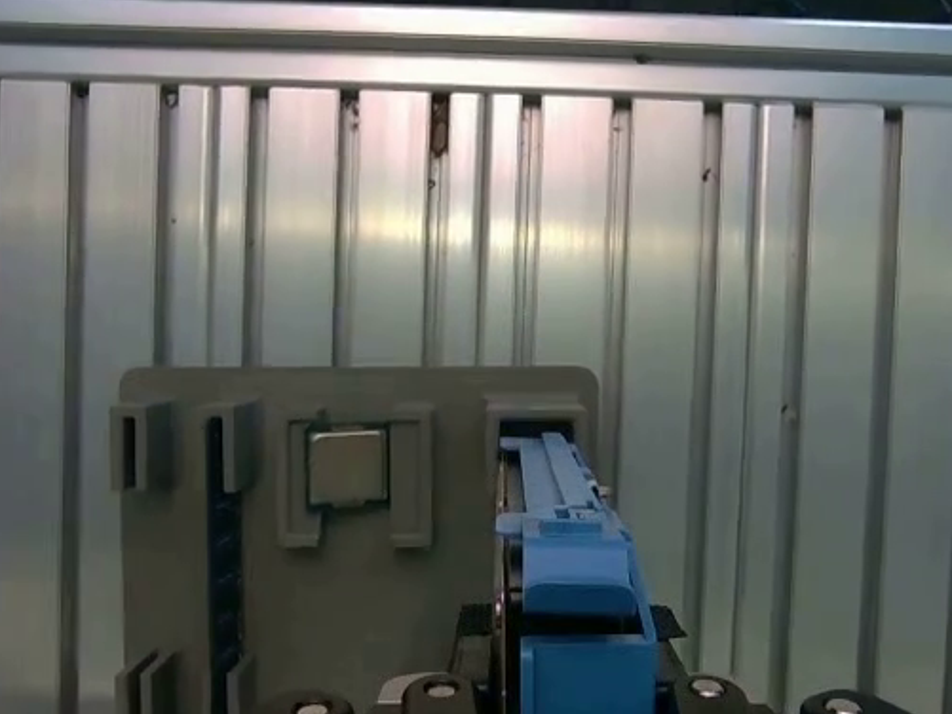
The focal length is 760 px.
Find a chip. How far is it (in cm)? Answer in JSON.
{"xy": [348, 469], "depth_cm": 31.6}
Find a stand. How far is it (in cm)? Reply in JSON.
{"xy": [173, 604], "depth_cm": 32.6}
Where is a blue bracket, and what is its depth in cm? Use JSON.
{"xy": [572, 597], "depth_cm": 12.0}
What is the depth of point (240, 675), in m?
0.310
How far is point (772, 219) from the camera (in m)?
0.332
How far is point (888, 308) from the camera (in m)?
0.335
